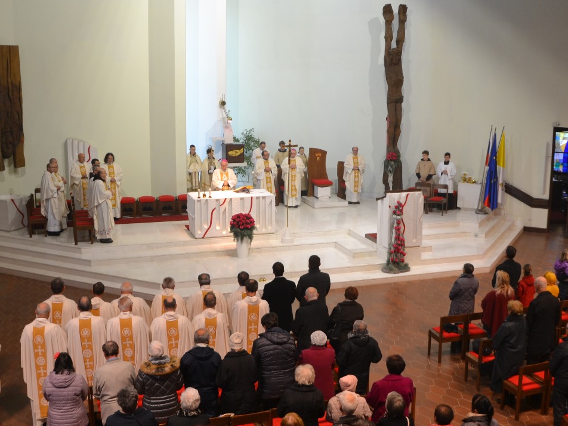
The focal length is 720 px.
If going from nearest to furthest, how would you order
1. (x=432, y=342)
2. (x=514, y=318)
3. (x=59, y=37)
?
(x=514, y=318) < (x=432, y=342) < (x=59, y=37)

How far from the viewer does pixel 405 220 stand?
12.9 meters

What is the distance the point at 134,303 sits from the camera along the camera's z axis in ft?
26.8

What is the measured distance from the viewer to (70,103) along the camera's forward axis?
15653mm

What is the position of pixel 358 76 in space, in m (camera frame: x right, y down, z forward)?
(1.88, -3.44, 17.98)

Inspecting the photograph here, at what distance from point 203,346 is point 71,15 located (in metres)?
11.1

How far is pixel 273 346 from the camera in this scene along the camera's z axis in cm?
650

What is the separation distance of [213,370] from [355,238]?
802cm

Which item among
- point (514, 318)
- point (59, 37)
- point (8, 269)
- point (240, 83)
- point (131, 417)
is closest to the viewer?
point (131, 417)

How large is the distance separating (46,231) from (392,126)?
812 cm

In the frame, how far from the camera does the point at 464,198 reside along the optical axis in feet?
54.3

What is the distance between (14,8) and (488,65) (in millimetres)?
10410

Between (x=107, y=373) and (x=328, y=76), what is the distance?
13.1 meters

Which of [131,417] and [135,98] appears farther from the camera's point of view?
[135,98]

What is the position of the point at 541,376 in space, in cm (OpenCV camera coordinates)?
(278, 177, 756)

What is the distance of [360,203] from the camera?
17360mm

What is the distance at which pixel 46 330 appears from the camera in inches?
293

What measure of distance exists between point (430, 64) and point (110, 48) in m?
7.50

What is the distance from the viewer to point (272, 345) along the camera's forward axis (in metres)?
6.50

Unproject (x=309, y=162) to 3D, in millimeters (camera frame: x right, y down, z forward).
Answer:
(652, -1247, 17723)

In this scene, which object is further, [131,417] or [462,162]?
[462,162]

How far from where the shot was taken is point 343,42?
1795 centimetres
